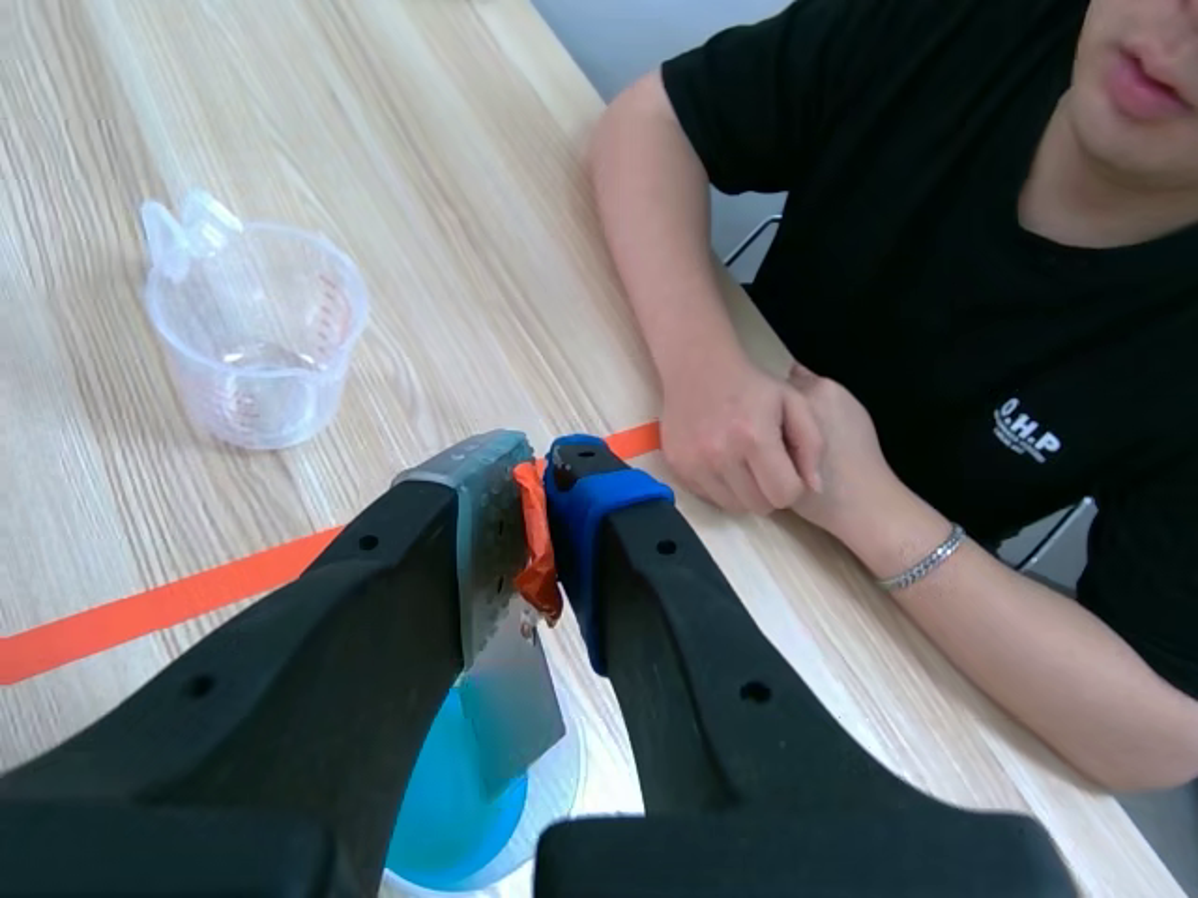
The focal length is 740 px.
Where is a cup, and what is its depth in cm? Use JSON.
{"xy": [255, 304], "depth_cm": 39.2}
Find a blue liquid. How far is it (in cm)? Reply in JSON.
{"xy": [452, 831], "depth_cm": 30.8}
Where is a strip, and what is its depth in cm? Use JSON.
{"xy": [94, 631], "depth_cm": 31.5}
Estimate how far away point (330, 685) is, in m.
0.073
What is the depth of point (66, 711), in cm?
29.7
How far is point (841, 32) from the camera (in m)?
0.504
